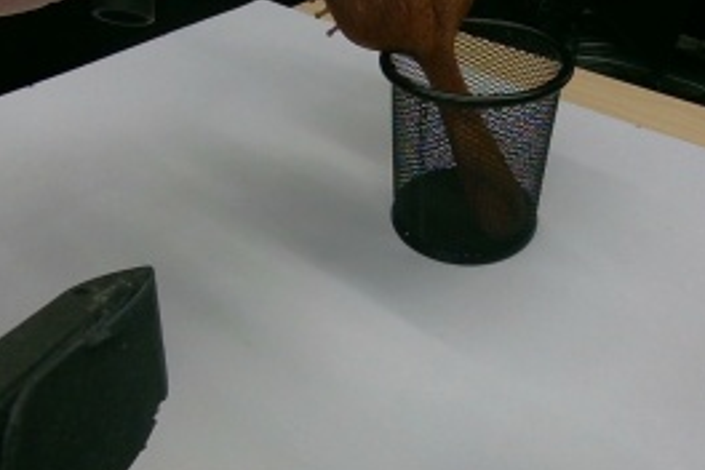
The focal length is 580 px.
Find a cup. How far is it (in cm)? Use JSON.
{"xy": [463, 217], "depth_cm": 29.0}
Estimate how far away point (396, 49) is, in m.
0.276
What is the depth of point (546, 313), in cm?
28.2
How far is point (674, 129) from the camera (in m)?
0.442
